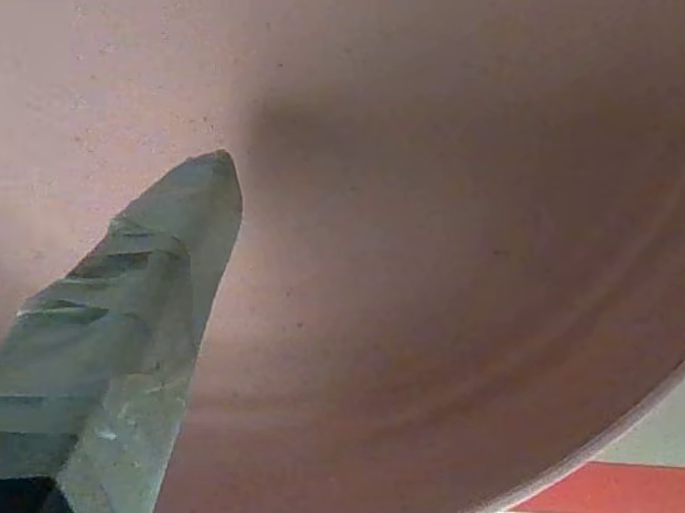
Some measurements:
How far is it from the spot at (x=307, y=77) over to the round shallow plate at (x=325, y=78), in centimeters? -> Approximately 0.3 cm
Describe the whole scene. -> A close-up view shows a large, round, pinkish-beige dish that fills most of the picture. A grey-green gripper finger with a wrinkled surface reaches over it from the lower left, and a bit of red and pale surface shows beyond the rim at the lower right.
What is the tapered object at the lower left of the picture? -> It is a gripper finger with a wrinkled covering.
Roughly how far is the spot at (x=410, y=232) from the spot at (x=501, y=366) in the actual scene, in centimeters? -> Approximately 2.8 cm
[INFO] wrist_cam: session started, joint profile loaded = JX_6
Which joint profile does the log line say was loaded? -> JX_6
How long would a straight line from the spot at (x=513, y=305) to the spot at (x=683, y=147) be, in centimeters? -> Approximately 3.8 cm
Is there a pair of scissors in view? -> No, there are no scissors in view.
